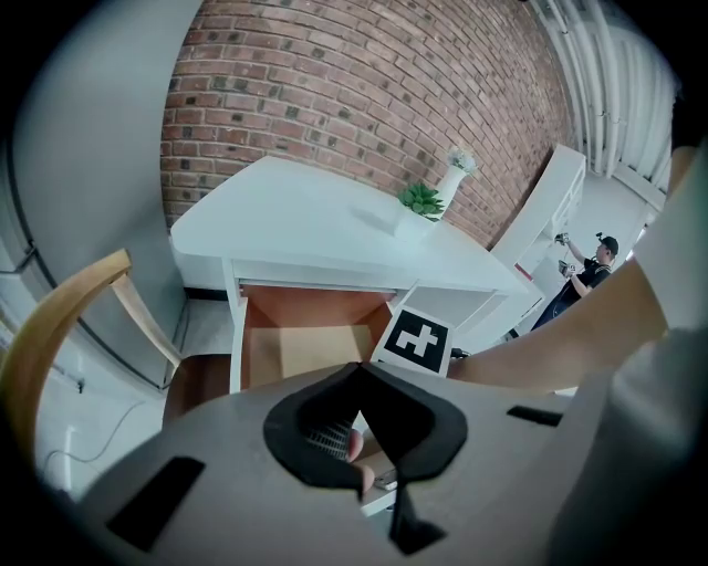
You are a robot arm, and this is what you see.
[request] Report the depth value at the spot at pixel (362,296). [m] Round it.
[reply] 0.33 m
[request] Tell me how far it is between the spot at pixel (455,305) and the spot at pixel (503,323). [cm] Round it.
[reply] 112 cm
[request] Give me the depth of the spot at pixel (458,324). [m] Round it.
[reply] 0.71 m
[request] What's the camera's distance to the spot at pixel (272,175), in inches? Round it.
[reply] 11 in
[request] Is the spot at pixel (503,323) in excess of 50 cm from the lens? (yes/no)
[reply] yes
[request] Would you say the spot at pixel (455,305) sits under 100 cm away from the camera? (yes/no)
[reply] yes
